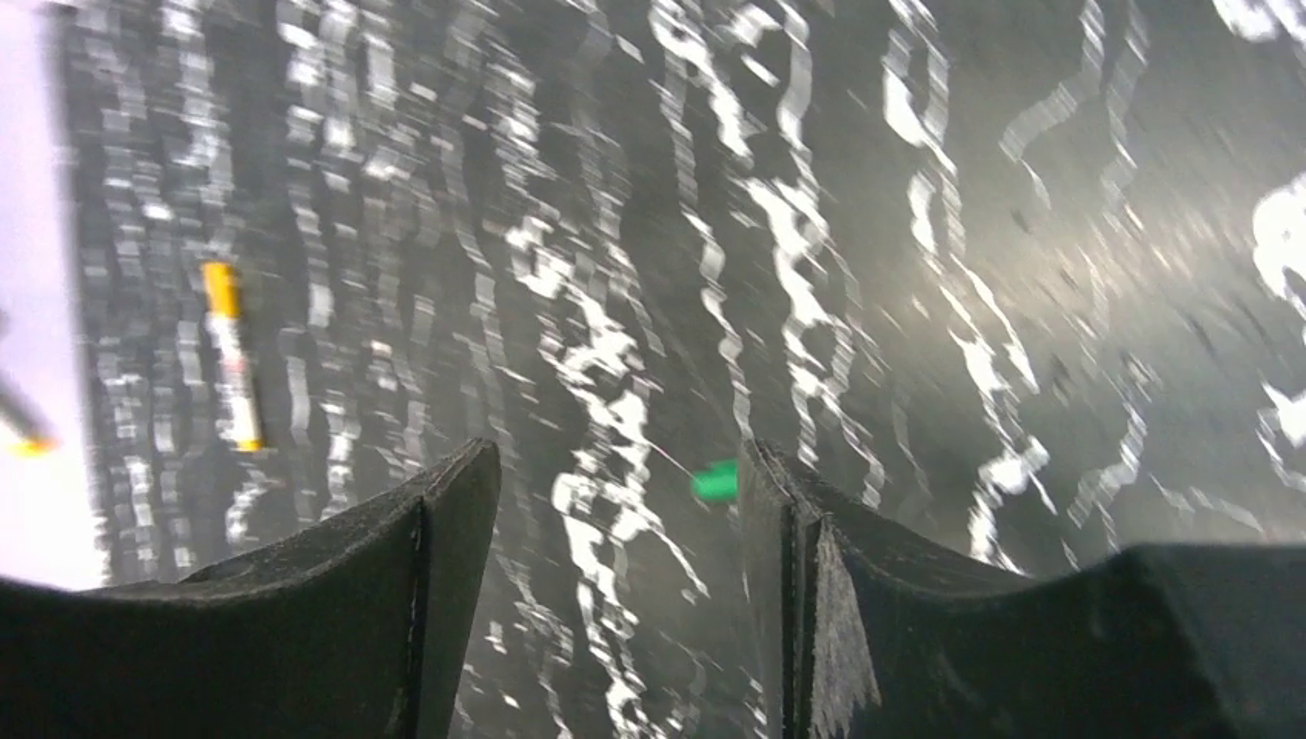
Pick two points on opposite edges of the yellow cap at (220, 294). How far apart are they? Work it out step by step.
Actual span ≈ 4.0 cm
Endpoints: (218, 263), (223, 316)
Span in pixels = √((223 − 218)² + (316 − 263)²) = 53 px
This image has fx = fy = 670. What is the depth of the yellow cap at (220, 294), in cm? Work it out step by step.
Distance = focal length × actual span / span in pixels = 670 × 4.0 / 53 = 50.6 cm
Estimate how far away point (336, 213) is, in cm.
42.7
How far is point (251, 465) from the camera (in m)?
0.481
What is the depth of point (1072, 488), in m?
0.225
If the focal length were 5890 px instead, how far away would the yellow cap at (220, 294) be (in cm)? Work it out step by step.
Distance = focal length × actual span / span in pixels = 5890 × 4.0 / 53 = 444.5 cm
